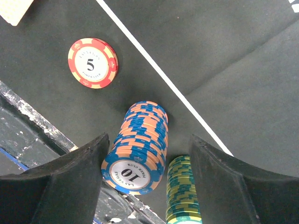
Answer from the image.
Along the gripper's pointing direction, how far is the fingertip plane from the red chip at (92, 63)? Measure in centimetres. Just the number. 4.1
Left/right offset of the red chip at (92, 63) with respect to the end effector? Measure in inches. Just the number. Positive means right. -1.7
